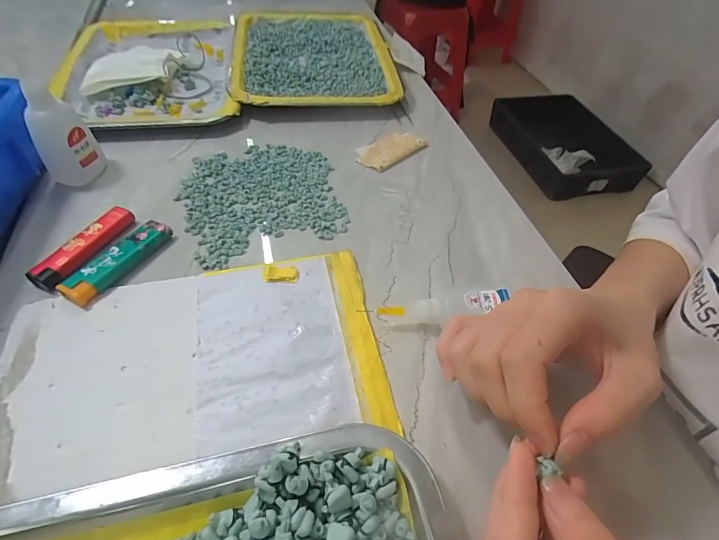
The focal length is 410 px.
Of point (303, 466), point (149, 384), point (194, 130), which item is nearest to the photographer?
point (303, 466)

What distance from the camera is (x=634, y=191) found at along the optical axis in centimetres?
179.7

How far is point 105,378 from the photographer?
24.1 cm

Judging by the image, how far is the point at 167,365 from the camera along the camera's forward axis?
0.812 feet

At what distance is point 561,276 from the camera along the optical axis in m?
0.315

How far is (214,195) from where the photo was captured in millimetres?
355

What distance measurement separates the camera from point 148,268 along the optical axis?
0.297 m

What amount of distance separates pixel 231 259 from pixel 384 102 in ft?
0.841

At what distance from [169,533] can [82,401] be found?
0.092 metres

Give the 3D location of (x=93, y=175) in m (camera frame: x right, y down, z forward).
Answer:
(-0.230, -0.082, 0.365)

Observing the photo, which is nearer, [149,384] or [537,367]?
[537,367]

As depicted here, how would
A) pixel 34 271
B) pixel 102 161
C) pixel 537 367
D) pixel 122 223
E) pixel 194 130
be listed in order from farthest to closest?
pixel 194 130, pixel 102 161, pixel 122 223, pixel 34 271, pixel 537 367

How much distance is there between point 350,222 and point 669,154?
2265 mm

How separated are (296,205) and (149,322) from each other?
0.476 ft

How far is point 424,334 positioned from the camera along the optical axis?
271mm

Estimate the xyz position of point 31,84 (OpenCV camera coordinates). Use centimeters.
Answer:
(-24.2, -13.7, 31.4)

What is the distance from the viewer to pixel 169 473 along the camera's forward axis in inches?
7.75

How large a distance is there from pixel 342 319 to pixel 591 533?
17.0 centimetres

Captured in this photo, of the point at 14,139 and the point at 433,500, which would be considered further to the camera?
the point at 14,139

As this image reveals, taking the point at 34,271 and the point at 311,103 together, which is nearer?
the point at 34,271

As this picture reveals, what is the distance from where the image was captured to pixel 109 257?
291 mm

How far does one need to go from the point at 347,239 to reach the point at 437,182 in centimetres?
11.8

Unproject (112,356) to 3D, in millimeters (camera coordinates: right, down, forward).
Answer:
(-147, 52, 250)
